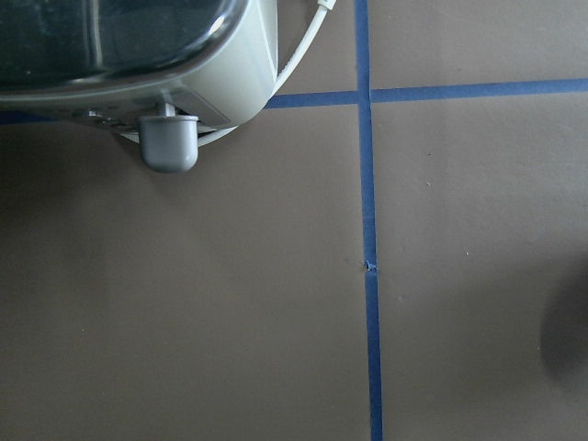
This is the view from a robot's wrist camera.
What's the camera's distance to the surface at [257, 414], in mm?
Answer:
Somewhere near 354 mm.
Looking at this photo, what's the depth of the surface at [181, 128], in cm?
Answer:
It's roughly 19.9 cm from the lens.
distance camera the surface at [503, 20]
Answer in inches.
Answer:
It's about 12.7 in away.
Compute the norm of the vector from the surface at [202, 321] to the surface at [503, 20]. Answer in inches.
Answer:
13.0 in or so.
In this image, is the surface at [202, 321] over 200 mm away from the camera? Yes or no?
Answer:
yes
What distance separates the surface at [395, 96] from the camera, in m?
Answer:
0.329 m.
